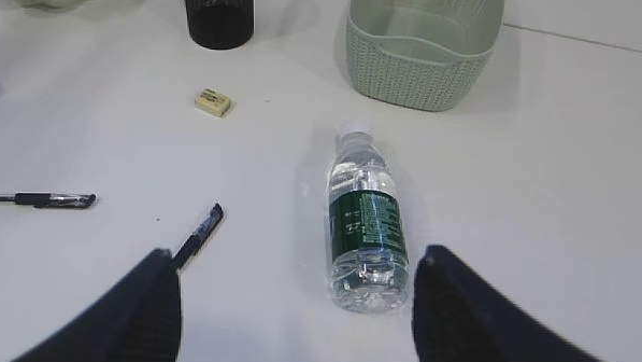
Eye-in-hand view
- Give the fingertip-relative position of the bottle seen at x=368, y=278, gripper frame.
- Right 5.8 centimeters, down 17.5 centimeters and forward 21.6 centimeters
